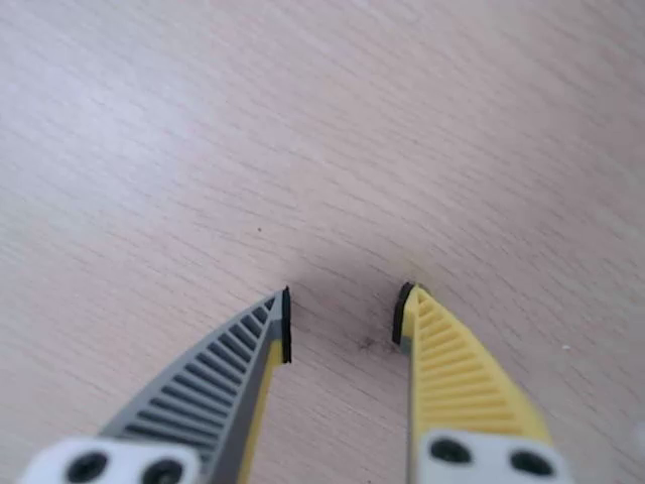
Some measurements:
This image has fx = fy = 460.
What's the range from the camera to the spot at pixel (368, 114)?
0.107 m
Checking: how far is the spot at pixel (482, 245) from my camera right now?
0.117 m
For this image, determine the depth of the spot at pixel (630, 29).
0.099 m
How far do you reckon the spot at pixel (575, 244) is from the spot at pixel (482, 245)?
0.023 m
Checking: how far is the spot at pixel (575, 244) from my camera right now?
0.116 m
